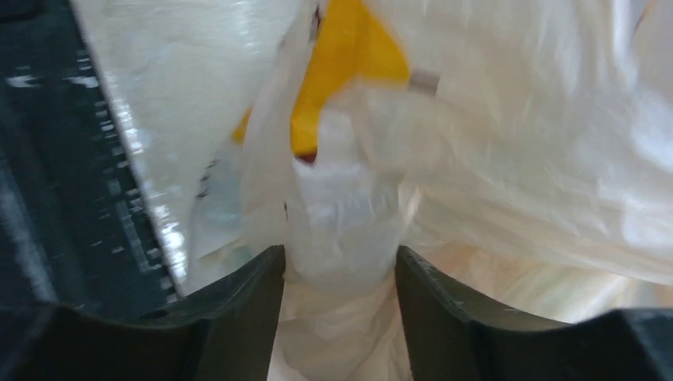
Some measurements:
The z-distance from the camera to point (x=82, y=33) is 20 cm.
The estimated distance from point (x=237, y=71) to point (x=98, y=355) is 21 cm.
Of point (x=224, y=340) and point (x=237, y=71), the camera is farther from point (x=237, y=71).
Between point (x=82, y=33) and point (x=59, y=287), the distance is 15 cm.
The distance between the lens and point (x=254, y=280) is 10 cm.
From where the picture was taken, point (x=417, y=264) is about 11 cm away.
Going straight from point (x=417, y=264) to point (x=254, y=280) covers 5 cm.
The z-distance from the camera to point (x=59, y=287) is 20 cm.
